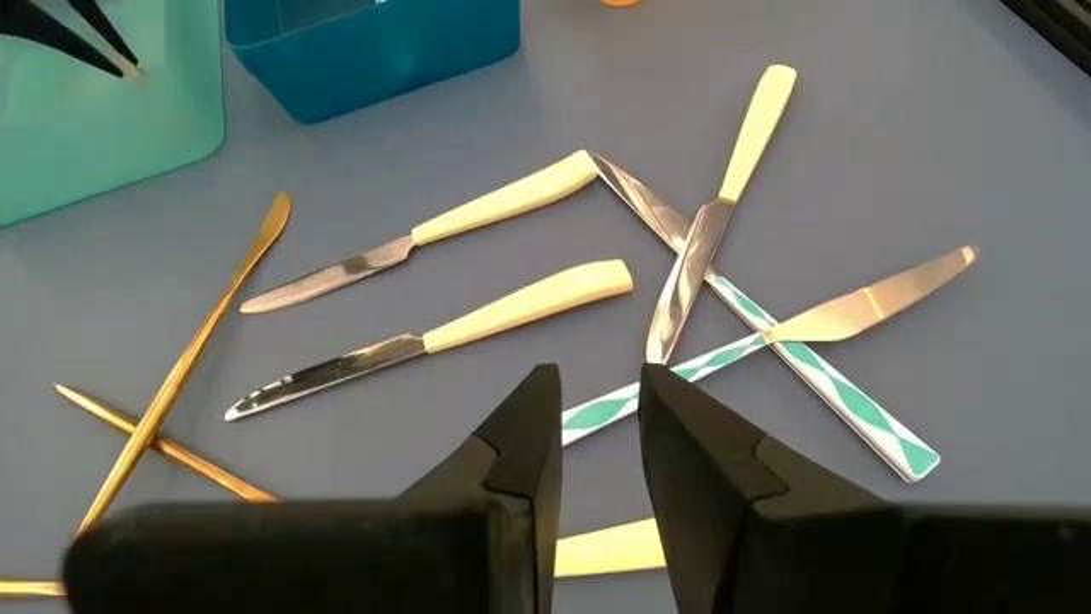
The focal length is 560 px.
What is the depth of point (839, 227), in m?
0.287
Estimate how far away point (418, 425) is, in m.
0.265
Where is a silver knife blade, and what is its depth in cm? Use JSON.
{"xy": [399, 348], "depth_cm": 28.3}
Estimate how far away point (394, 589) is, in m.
0.037
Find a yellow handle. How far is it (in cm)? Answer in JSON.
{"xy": [597, 280], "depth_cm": 27.9}
